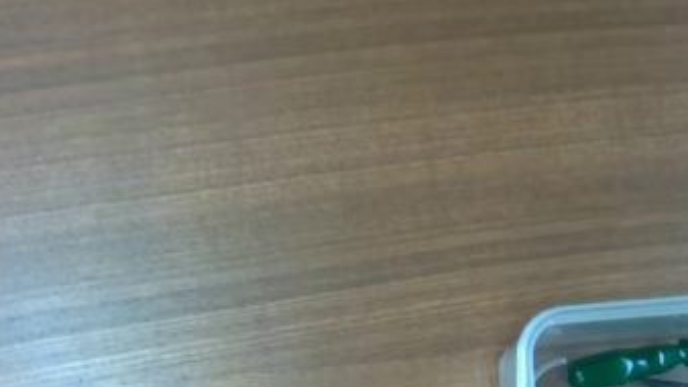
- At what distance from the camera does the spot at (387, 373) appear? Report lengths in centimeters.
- Roughly 34.5 cm from the viewpoint.
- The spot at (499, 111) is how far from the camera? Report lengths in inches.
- I'd say 15.2 in.
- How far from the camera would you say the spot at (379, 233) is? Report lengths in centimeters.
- Its depth is about 36.8 cm.
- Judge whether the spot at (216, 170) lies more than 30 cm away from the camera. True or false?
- true
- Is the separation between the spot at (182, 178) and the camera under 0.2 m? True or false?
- false
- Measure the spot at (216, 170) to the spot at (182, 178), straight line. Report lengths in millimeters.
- approx 20 mm
